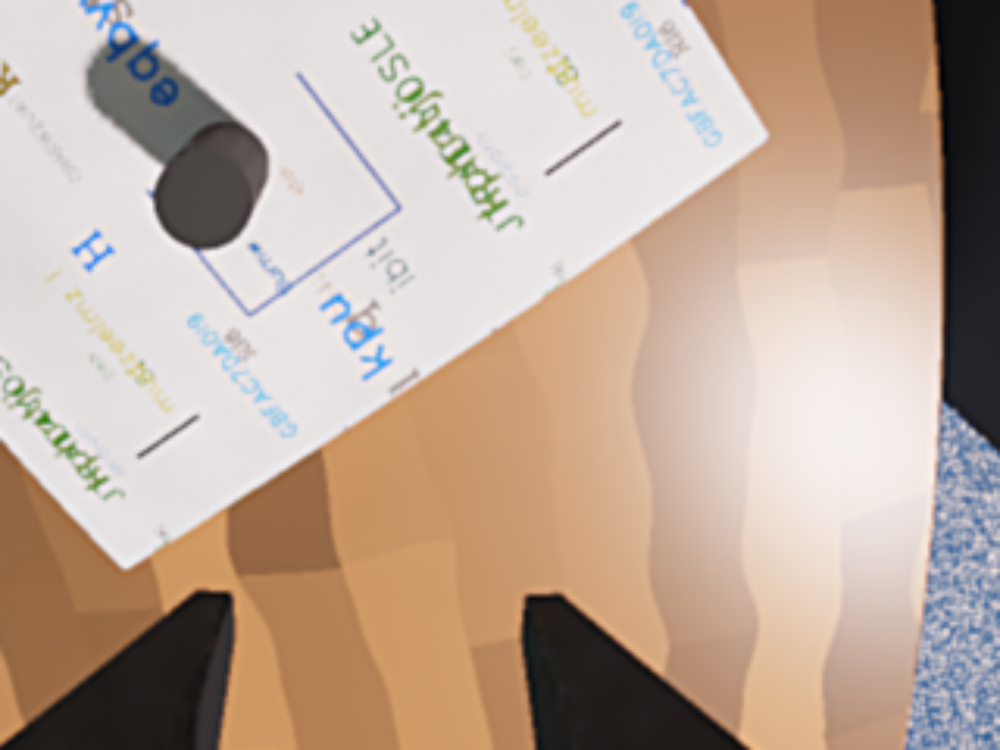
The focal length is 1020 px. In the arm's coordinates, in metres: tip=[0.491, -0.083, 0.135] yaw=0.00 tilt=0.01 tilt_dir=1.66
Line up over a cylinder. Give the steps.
Cylinder: at (210, 185)
Where the gripper would land: (382, 219)
Offset right in the picture: about -0.036 m
Offset up in the picture: about 0.017 m
Picture right, in the arm's axes = (cos(yaw), sin(yaw)) = (cos(0.00), sin(0.00)) = (1.000, 0.000)
Picture up, in the arm's axes = (-sin(yaw), cos(yaw)) = (0.000, 1.000)
Move = offset right * picture right + offset up * picture up = -0.036 * (1.000, 0.000) + 0.017 * (0.000, 1.000) = (-0.036, 0.017) m
Target = tip + move = (0.491, -0.083) + (-0.036, 0.017) = (0.455, -0.066) m
Length of the move = sqrt((-0.036)^2 + 0.017^2) = 0.040 m
Lined up before the move (within 0.02 m)? 0.040 >= 0.02, so no
